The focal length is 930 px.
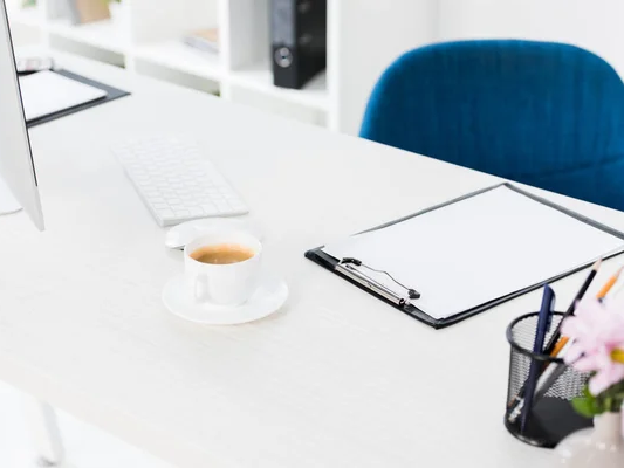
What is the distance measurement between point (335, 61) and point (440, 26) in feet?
1.28

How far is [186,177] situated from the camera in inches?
51.7

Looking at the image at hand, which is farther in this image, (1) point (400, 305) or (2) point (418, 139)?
(2) point (418, 139)

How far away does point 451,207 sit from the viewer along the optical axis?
123cm

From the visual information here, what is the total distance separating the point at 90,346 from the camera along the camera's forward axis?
0.94m

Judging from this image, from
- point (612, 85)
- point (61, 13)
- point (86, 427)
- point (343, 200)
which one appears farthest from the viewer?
point (61, 13)

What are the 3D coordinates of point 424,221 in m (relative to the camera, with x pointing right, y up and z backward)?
(0.14, 0.02, -1.19)

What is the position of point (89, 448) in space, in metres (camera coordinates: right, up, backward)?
(-0.45, -0.43, -1.88)

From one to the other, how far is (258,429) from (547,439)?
9.8 inches

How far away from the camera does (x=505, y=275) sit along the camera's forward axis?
1057mm

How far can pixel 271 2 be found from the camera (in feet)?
7.73

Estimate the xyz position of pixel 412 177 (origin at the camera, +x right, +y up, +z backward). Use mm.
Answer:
(143, 81, -1328)

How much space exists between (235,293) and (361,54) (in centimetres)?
152

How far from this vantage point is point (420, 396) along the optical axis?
0.86 m

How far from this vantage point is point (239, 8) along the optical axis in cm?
250

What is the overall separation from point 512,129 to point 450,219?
488 mm

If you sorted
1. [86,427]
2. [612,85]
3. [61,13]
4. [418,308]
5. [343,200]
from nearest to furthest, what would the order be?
[418,308] → [343,200] → [612,85] → [86,427] → [61,13]

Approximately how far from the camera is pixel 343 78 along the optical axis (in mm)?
2376

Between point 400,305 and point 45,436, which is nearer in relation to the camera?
point 400,305

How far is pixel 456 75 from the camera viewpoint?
1604 millimetres

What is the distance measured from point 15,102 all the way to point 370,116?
772mm

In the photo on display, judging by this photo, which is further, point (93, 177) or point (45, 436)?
point (45, 436)

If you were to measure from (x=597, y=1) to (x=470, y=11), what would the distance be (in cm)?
35
